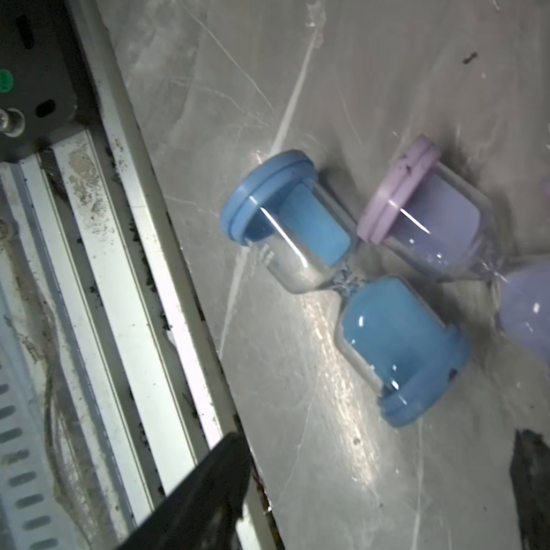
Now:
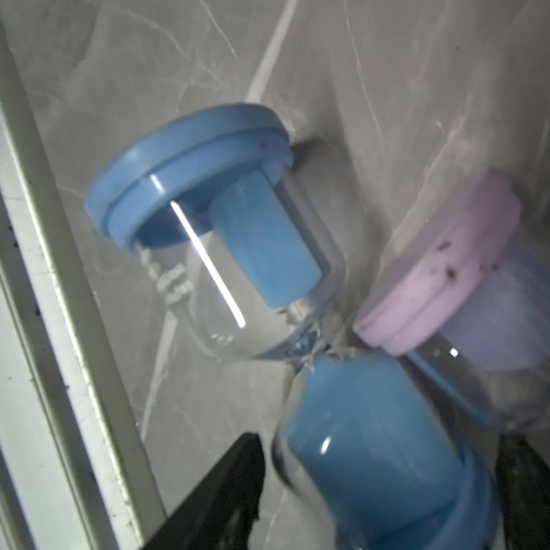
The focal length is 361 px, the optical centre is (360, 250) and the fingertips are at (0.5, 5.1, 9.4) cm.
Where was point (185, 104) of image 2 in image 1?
[242, 138]
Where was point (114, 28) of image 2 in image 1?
[198, 98]
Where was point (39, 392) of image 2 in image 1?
[152, 332]
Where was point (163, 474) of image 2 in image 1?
[234, 381]
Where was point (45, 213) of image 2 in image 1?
[156, 214]
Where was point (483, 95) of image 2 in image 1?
[419, 114]
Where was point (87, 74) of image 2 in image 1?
[182, 127]
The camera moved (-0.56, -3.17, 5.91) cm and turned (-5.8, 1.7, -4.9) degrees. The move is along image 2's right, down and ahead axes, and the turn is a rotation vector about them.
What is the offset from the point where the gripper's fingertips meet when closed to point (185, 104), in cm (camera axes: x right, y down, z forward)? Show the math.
Match in image 1: (242, 138)
Lens distortion: small
With the camera's turn undone = (242, 138) rotated by (5.8, -1.7, 4.9) degrees = (237, 84)
Disparity in x = 237 - 185 = 52 px
Pixels from centre = 237 - 360 = -123 px
Depth = (focal length * move right - pixels from centre * move ahead) / disparity = (361 * (-0.56) - (-123) * 5.91) / 52 = (-202.16 - (-726.93)) / 52 = 524.77 / 52 = 10.1 cm
Right of the camera ≈ -4.9 cm
Down from the camera ≈ -3.8 cm
Offset = (right, down, depth) - fingertips = (-4.9, -3.8, 10.1) - (0.5, 5.1, 9.4) = (-5.4, -8.9, 0.7) cm
If I closed now, would that point be between the fingertips? no
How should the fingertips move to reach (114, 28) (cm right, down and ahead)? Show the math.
Match in image 1: (198, 98)
Lens distortion: small
With the camera's turn undone = (198, 98) rotated by (5.8, -1.7, 4.9) degrees = (192, 35)
Disparity in x = 192 - 114 = 78 px
Pixels from centre = 192 - 360 = -168 px
Depth = (focal length * move right - pixels from centre * move ahead) / disparity = (361 * (-0.56) - (-168) * 5.91) / 78 = (-202.16 - (-992.88)) / 78 = 790.72 / 78 = 10.1 cm
Right of the camera ≈ -6.9 cm
Down from the camera ≈ -5.8 cm
Offset = (right, down, depth) - fingertips = (-6.9, -5.8, 10.1) - (0.5, 5.1, 9.4) = (-7.4, -10.9, 0.7) cm
If I closed now, would that point be between the fingertips? no
